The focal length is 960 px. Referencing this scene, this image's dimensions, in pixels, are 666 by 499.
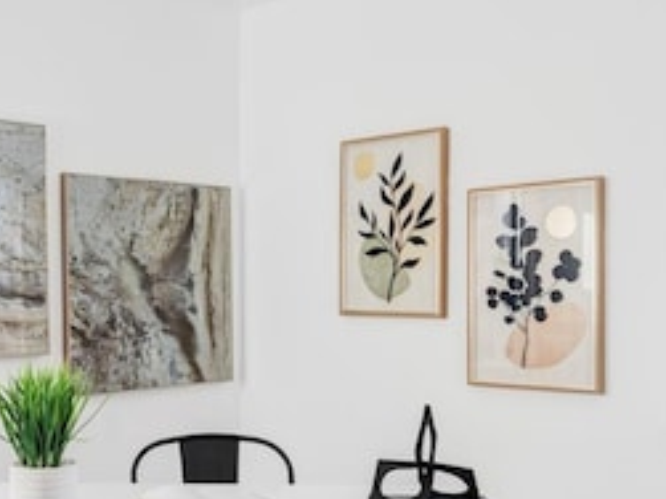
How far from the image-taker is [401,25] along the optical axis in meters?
3.72

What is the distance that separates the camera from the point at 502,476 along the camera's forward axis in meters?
3.39

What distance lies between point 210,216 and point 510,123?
1.34 meters

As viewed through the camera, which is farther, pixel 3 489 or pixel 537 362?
pixel 537 362

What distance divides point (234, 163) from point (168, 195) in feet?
1.44

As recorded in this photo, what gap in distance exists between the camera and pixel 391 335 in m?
3.72

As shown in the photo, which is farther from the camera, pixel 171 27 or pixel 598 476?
pixel 171 27

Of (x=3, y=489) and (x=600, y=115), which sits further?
(x=600, y=115)

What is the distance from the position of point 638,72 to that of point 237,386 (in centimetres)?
207

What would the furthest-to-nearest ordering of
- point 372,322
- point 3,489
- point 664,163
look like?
1. point 372,322
2. point 664,163
3. point 3,489

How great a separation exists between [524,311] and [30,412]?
6.11 feet

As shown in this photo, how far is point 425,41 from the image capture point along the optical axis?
12.0 ft

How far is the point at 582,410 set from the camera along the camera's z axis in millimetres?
3223

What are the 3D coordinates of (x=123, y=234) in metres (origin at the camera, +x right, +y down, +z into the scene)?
(-0.84, -0.06, 3.74)

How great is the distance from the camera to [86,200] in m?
3.61

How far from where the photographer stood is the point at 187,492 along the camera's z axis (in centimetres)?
233

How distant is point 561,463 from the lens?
3.26 meters

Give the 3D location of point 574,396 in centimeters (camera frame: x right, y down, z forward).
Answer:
(78, 49, 324)

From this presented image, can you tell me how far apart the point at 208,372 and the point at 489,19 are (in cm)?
179

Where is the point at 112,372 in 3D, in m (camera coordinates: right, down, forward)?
(-0.87, 0.49, 3.69)

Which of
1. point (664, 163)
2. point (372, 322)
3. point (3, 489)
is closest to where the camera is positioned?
point (3, 489)

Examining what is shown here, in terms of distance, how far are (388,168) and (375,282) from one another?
440 mm

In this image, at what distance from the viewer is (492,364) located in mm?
3409
